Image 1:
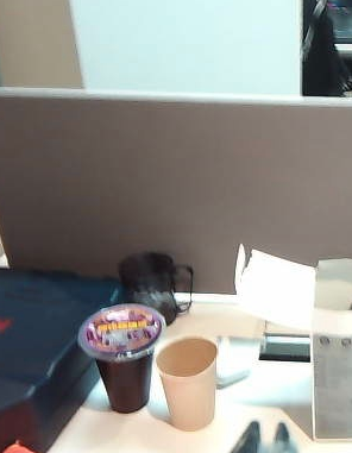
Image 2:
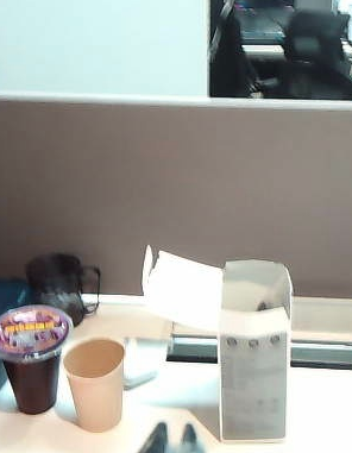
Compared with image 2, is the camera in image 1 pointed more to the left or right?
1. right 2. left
2
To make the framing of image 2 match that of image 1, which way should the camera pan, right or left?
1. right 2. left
2
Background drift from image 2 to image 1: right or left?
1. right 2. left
1
